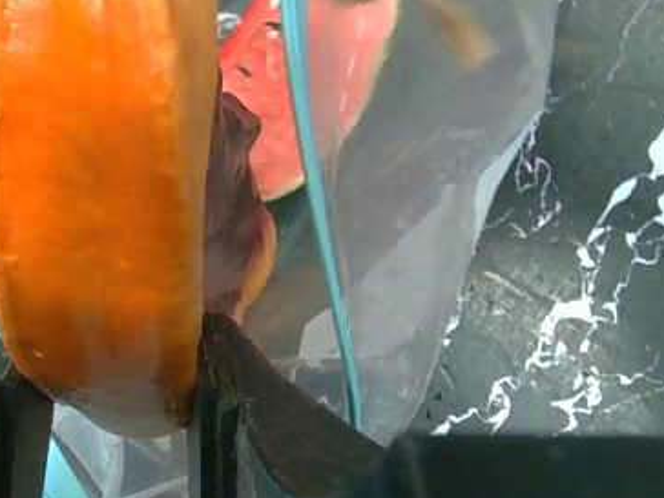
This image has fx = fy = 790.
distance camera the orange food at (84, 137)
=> The depth is 8.2 cm.
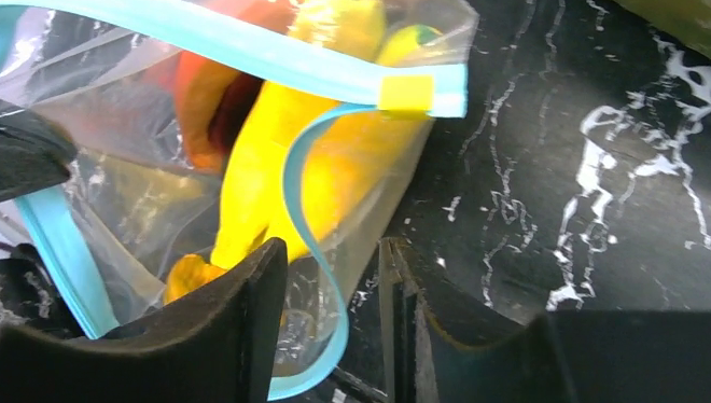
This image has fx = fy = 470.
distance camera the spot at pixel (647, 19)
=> The depth is 24.0 cm.
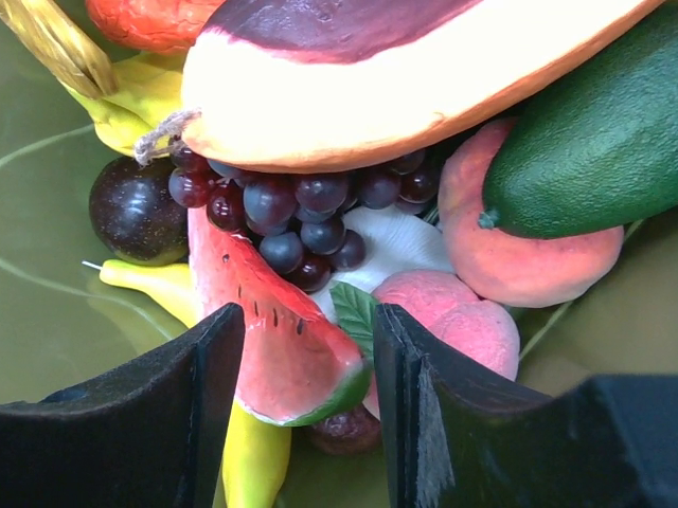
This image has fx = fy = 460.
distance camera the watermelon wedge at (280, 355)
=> The depth is 16.5 cm.
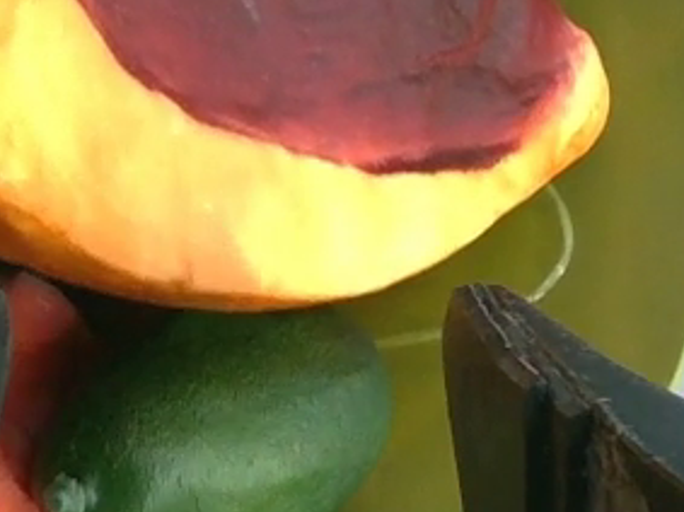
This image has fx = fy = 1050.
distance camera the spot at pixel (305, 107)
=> The depth is 19.6 cm.
